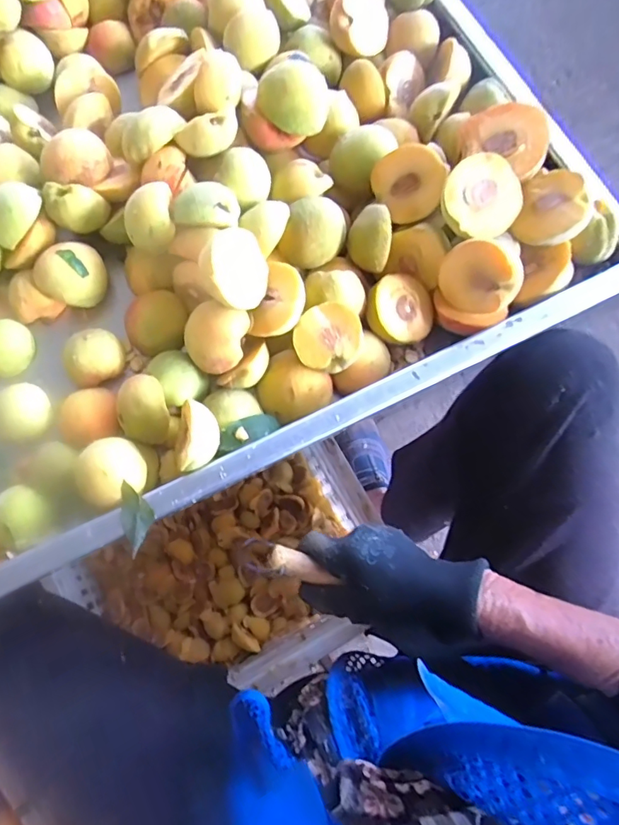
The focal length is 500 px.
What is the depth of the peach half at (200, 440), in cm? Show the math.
Opposite edges: (198, 401), (185, 473)
Actual span: about 6.0 cm
Span in pixels = sqrt((198 - 185)^2 + (473 - 401)^2) = 73 px
Depth = focal length * actual span / span in pixels = 500 * 6.0 / 73 = 41.1 cm
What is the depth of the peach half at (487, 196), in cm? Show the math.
Opposite edges: (481, 152), (481, 239)
Actual span: about 7.4 cm
Span in pixels = 239 - 152 = 87 px
Depth = focal length * actual span / span in pixels = 500 * 7.4 / 87 = 42.5 cm
